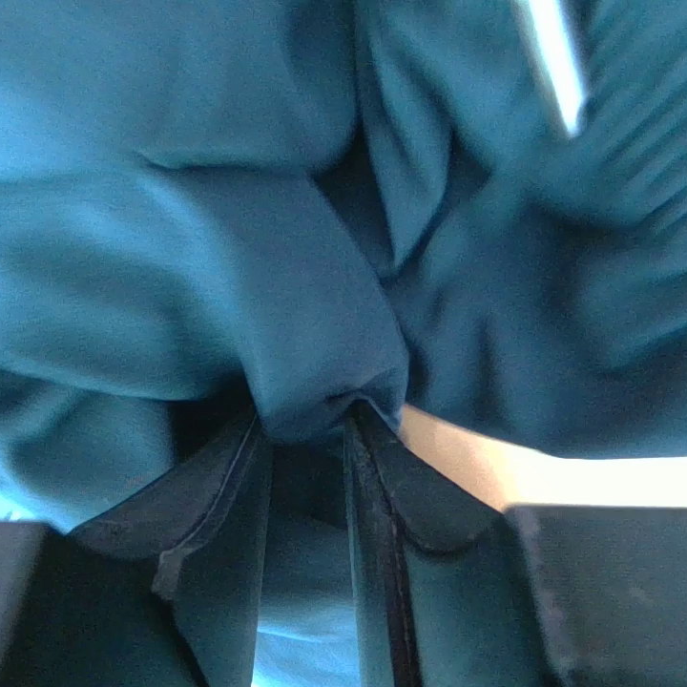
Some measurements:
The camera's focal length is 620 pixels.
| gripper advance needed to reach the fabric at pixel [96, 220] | 1.1 cm |
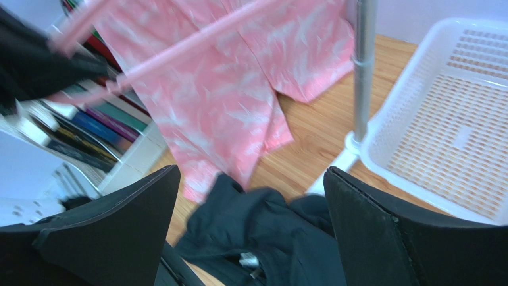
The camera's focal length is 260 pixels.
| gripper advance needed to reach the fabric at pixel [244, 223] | 10.3 cm |
